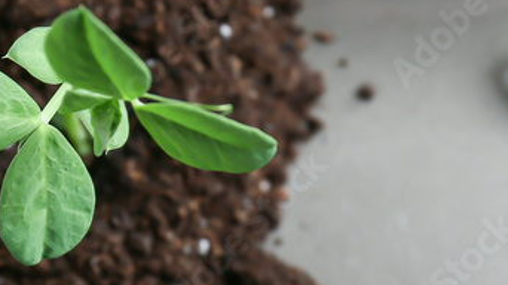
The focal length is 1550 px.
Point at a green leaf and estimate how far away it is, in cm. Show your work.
Pixel: (205, 137)
Edges: (137, 115), (271, 158)
Size in the image = √((271 - 137)² + (158 - 115)²) = 141 px
Real size ≈ 2.0 cm
Distance = focal length · real size / size in the image = 1550 · 2.0 / 141 = 22.0 cm
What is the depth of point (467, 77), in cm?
28.6
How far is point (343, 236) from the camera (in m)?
0.282
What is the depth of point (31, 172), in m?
0.216
